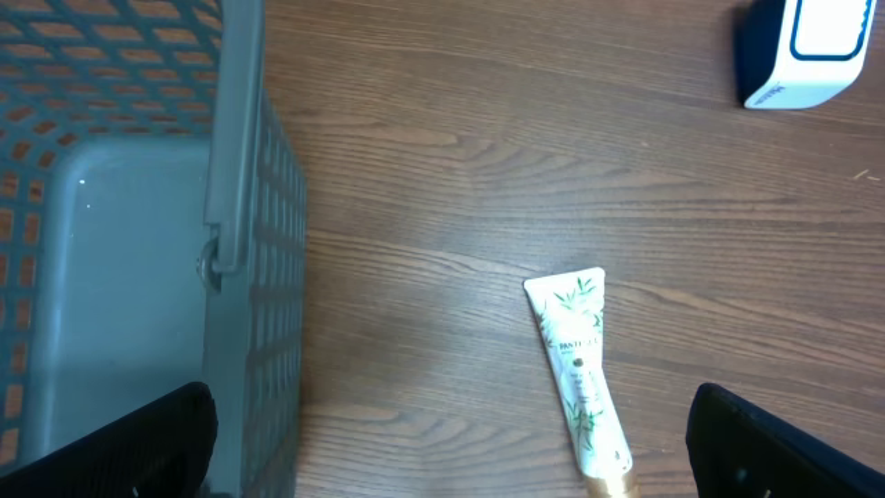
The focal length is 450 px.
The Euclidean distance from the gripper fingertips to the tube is 36.0 centimeters.
